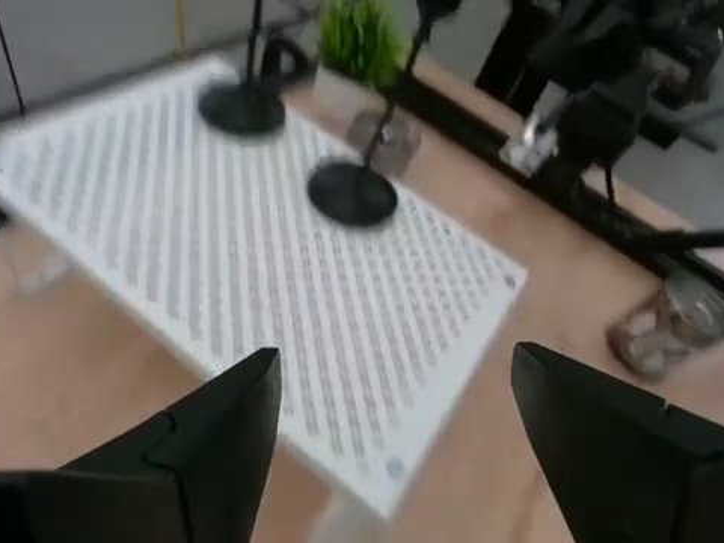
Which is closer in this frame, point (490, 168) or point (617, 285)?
point (617, 285)

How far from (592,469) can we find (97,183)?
311 millimetres

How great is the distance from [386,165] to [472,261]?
183 mm

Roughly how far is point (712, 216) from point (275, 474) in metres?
2.802

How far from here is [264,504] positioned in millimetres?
342

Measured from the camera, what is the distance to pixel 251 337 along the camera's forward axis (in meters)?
0.266

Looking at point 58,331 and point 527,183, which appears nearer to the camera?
point 58,331

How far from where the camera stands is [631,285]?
2.059 ft

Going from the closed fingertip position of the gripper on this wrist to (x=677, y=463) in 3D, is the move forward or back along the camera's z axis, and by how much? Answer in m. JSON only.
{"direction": "back", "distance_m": 0.050}

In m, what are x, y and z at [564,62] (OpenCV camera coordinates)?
(0.166, -0.171, 0.404)

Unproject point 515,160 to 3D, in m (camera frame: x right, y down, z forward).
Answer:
(0.213, -0.154, 0.687)

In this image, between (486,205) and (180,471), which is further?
(486,205)

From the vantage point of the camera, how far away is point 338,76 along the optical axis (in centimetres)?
59.0

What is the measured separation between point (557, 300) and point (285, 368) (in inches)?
16.00

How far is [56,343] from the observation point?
0.364 m

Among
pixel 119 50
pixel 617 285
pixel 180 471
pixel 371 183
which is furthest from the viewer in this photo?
pixel 119 50

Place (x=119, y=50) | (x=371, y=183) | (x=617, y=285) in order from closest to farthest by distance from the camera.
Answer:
(x=371, y=183) → (x=617, y=285) → (x=119, y=50)

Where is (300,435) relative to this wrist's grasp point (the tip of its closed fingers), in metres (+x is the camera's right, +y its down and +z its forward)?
(-0.037, 0.061, 0.132)

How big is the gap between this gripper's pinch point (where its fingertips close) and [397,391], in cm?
17.1

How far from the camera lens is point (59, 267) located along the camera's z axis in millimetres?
401

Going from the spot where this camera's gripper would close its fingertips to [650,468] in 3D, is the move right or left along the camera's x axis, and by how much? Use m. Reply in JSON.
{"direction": "right", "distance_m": 0.031}

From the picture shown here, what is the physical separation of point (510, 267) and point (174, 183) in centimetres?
24.6

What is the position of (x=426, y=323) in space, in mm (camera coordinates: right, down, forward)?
(40, 33, 311)

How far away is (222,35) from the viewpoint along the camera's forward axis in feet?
7.619

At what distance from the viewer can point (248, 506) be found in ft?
0.270

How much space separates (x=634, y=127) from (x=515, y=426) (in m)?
0.393

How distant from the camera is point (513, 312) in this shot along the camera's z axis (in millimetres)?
534
